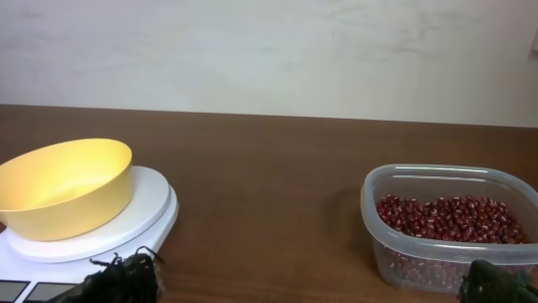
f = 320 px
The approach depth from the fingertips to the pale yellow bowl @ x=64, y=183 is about 22.2 centimetres.
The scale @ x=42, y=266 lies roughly 29.8 centimetres from the fingertips.
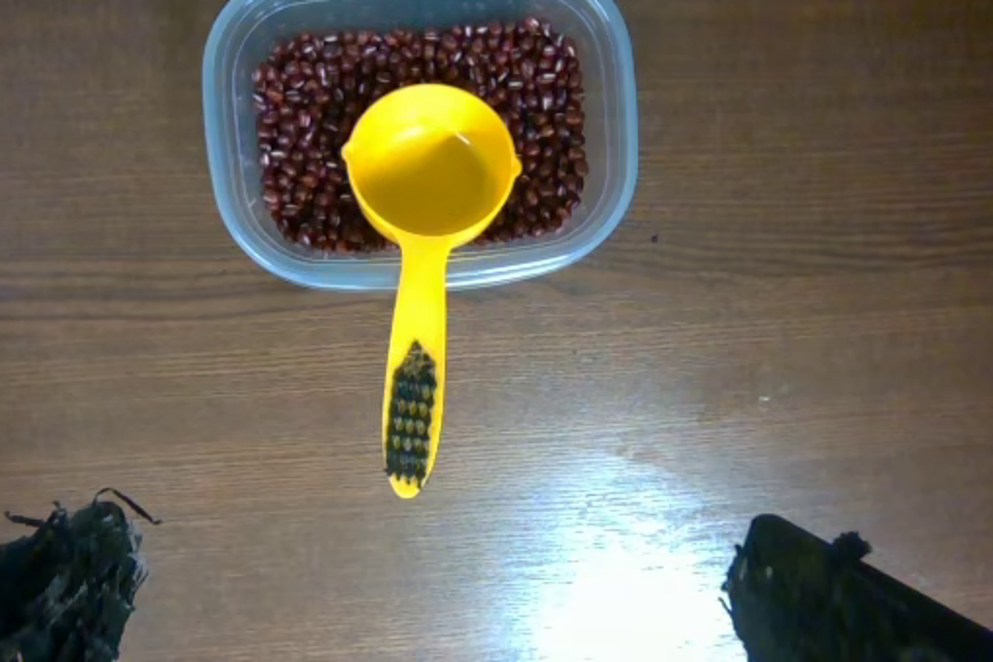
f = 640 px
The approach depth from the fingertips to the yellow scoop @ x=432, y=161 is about 17.9 centimetres.
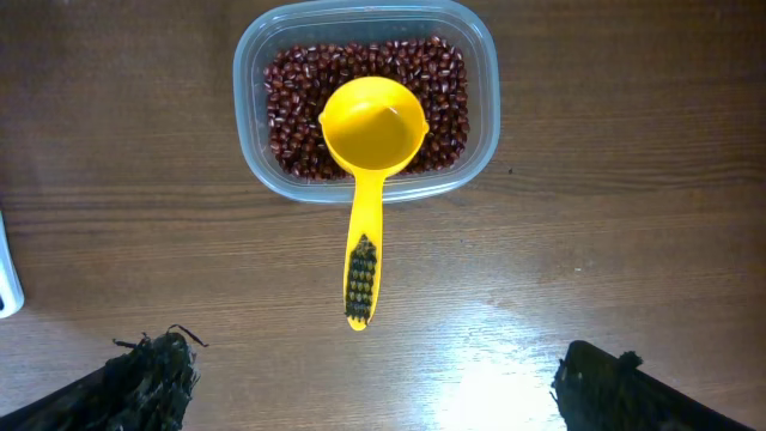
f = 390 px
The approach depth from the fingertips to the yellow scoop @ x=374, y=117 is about 18.1 centimetres.
